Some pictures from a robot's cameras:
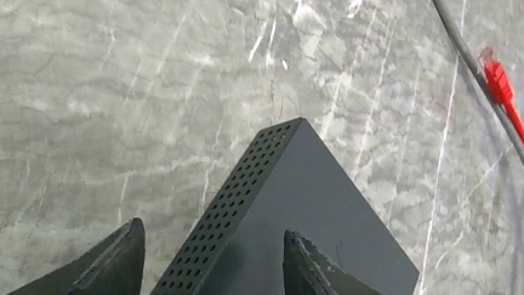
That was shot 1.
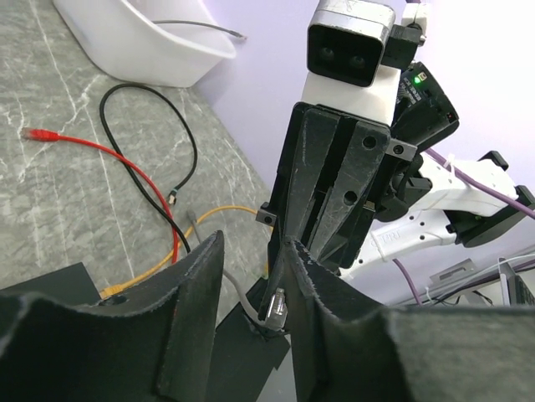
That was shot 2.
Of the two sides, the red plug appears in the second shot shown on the left.
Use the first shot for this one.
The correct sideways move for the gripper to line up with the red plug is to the right.
